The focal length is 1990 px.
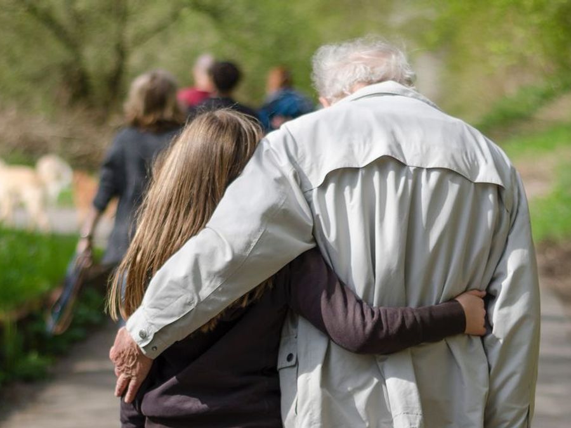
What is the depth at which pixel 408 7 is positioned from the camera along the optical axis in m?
40.9

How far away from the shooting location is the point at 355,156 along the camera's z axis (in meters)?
5.02

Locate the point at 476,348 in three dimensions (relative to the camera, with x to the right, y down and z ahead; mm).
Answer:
(500, 351, 5201)

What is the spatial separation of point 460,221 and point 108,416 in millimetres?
6125

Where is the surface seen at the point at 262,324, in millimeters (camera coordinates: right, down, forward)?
(-60, 287, 5140)

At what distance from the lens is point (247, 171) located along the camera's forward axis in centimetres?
504

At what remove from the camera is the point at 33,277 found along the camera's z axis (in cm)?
1471

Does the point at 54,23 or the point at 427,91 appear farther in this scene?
the point at 427,91

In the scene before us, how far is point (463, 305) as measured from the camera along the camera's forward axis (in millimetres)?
5111

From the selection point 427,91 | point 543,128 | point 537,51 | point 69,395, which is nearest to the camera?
point 69,395

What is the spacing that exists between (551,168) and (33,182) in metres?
15.9

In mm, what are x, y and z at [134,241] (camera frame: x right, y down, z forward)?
(-407, 75, 5367)

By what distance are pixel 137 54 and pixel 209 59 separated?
15880 millimetres

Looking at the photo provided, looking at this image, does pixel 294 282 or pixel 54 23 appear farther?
pixel 54 23

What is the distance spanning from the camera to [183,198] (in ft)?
17.0

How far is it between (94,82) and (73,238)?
33.6 feet

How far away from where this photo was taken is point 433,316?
16.6 ft

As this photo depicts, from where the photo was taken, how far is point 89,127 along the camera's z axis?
30891 mm

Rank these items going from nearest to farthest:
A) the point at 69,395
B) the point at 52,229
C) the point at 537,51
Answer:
the point at 69,395, the point at 537,51, the point at 52,229

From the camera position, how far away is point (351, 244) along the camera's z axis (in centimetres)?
504

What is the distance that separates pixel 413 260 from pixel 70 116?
25.4 metres

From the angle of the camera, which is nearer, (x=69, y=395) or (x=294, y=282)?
(x=294, y=282)

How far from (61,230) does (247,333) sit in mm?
21759
